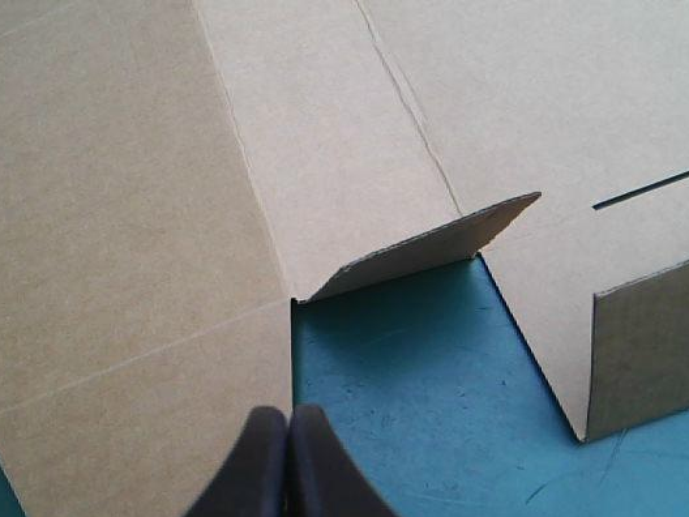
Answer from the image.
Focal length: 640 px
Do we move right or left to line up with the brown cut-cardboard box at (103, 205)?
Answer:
left
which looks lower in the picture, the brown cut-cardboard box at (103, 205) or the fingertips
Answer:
the fingertips
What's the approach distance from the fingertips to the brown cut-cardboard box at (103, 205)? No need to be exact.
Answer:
27 centimeters
